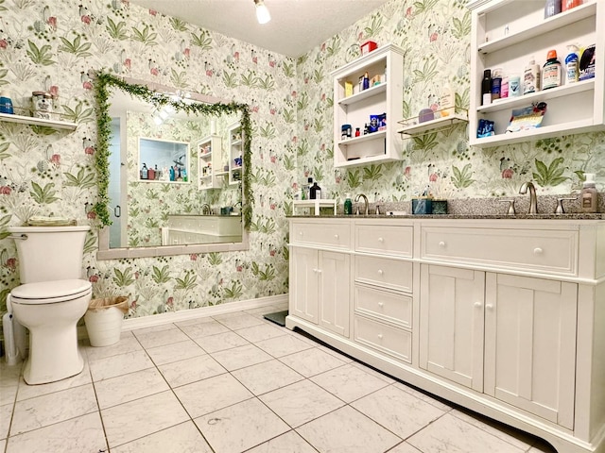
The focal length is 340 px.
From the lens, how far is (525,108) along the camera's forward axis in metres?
1.94

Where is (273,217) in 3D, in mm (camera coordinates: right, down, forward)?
(-314, -98, 3715)

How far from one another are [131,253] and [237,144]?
145 centimetres

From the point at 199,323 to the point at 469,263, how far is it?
2.35 metres

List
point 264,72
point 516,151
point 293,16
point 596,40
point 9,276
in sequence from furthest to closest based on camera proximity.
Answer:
point 264,72
point 293,16
point 9,276
point 516,151
point 596,40

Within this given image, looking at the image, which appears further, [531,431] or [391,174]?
[391,174]

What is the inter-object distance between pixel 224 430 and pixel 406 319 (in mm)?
1110

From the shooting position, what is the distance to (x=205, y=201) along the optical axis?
3.26 m

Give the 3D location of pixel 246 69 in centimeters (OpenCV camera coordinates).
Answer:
(-57, -161, 348)

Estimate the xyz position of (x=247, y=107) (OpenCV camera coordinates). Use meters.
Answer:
(-0.56, -1.22, 3.48)

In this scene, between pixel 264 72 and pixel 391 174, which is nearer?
pixel 391 174

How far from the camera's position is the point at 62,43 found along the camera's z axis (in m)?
2.55

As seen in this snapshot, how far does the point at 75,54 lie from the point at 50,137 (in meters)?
0.67

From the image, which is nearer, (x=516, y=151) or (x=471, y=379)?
(x=471, y=379)

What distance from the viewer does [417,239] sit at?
6.25 ft

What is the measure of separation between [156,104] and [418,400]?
2995 millimetres

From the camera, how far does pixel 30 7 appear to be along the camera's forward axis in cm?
243

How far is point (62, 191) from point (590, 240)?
3186mm

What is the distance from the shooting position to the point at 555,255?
1.39 metres

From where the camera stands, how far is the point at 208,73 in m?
3.25

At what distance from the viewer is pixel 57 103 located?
254 cm

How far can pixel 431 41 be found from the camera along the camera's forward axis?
2.44 metres

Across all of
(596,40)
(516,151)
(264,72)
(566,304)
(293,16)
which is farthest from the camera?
(264,72)
